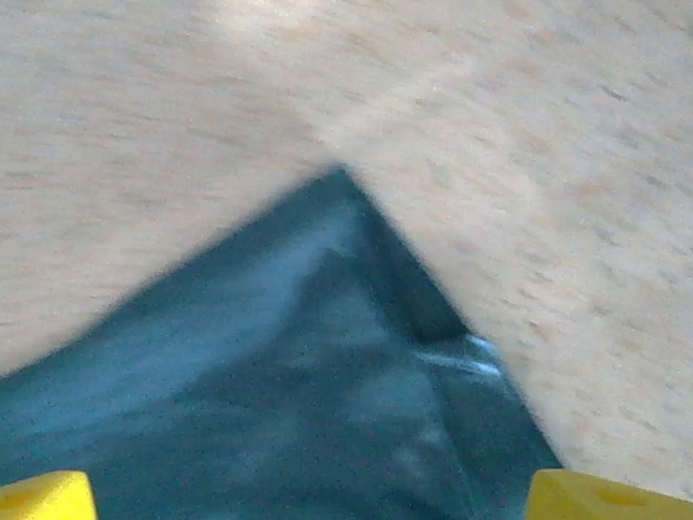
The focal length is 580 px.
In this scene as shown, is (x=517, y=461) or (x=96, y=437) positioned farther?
(x=96, y=437)

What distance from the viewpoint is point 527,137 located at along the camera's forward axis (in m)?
0.191

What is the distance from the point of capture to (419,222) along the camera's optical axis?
19.5 cm

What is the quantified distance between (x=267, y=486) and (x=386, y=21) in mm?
165

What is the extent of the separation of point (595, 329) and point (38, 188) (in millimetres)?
206

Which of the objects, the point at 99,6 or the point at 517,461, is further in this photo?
the point at 99,6

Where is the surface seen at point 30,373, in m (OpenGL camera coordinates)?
(-0.123, -0.044, -0.212)

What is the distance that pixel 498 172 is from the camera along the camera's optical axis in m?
0.192

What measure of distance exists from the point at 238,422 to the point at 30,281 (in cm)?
10.0

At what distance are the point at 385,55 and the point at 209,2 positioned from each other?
0.220ft

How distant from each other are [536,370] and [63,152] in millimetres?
188

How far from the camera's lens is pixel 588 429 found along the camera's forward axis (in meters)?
0.187

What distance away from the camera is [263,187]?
20.3 centimetres

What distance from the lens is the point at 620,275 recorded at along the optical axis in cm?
18.6

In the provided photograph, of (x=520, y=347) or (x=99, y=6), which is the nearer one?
(x=520, y=347)

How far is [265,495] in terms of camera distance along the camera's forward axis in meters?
0.198

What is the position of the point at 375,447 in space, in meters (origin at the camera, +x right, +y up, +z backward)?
(0.010, -0.064, -0.194)

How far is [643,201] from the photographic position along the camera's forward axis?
186 mm

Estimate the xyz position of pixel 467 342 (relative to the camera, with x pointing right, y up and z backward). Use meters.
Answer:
(0.039, -0.027, -0.189)

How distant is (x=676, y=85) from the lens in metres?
0.186

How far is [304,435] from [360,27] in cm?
14.1
